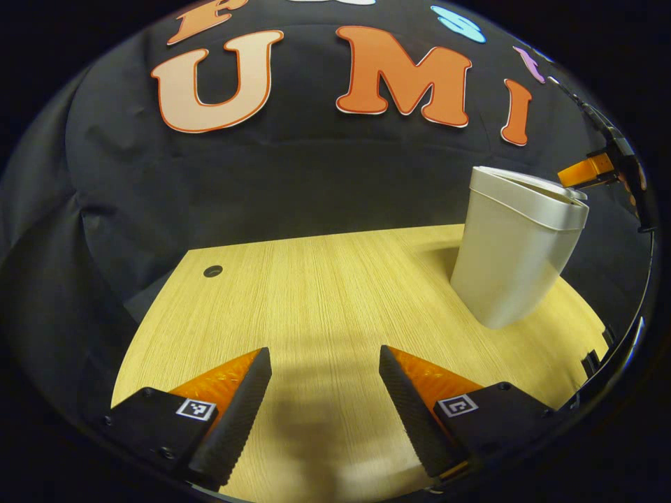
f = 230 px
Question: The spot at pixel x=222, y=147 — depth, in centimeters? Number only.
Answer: 39.3

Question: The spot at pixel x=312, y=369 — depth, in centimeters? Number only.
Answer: 29.5

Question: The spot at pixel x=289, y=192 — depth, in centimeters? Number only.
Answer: 48.9

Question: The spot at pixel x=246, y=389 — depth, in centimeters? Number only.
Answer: 8.5

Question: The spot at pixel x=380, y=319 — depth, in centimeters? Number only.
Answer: 37.0

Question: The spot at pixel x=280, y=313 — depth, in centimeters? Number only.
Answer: 38.6

